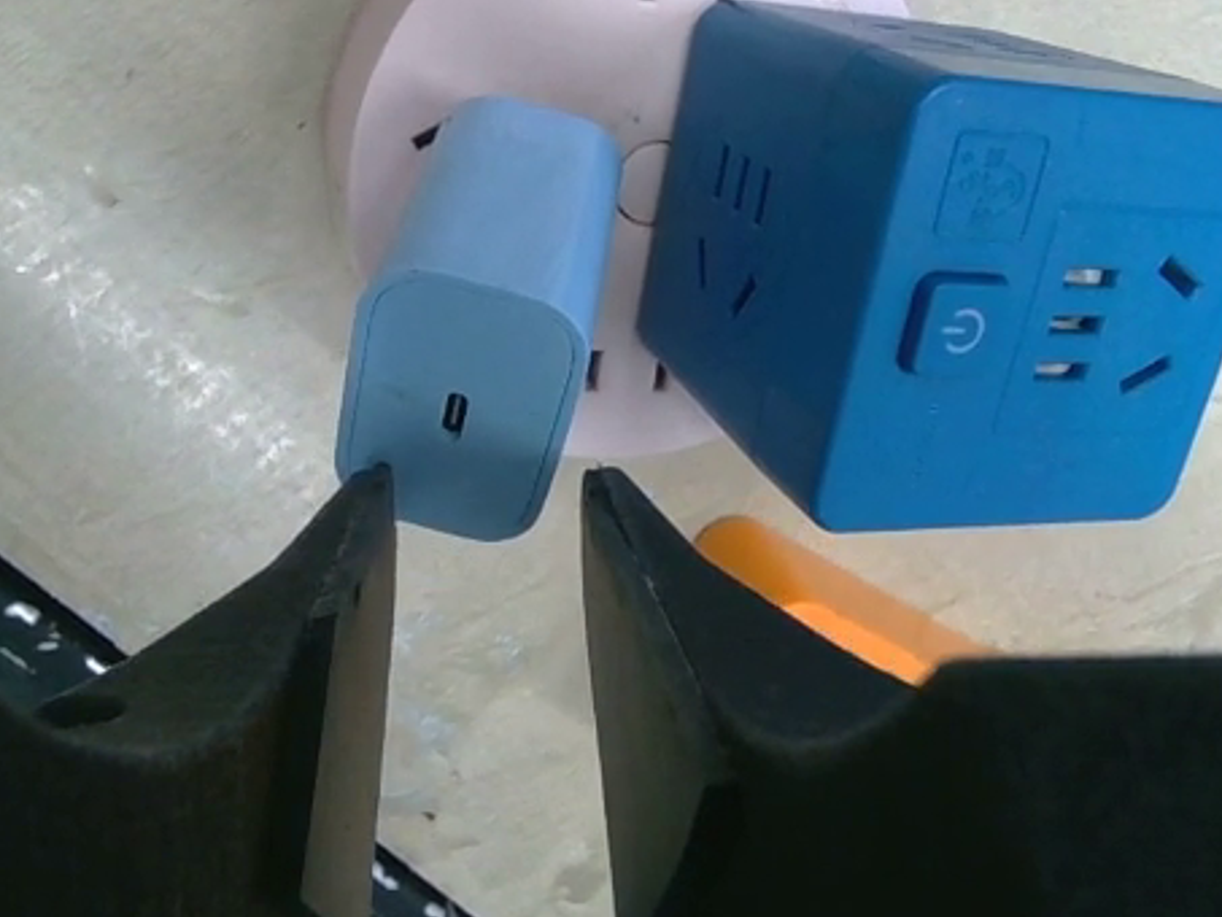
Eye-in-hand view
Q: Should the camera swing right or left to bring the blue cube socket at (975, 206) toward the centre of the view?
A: right
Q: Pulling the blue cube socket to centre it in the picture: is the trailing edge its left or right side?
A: right
